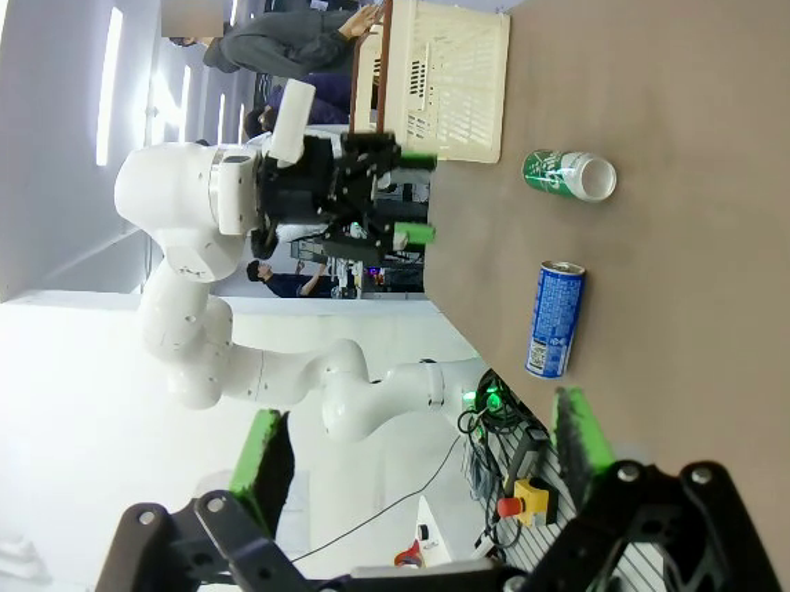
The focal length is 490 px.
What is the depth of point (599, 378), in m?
0.52
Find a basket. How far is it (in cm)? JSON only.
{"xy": [436, 80], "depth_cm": 72.9}
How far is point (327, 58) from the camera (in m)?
1.78
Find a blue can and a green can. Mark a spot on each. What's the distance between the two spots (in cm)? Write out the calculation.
Blue can: pixel (556, 318), depth ≈ 55.0 cm
Green can: pixel (567, 171), depth ≈ 50.3 cm
Offset in the image plane ≈ 15.8 cm
Depth offset = 55.0 − 50.3 = 4.7 cm
Distance = √(offset in the image plane² + depth offset²) = √(15.8² + 4.7²) = 16.5 cm
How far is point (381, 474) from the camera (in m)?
2.17
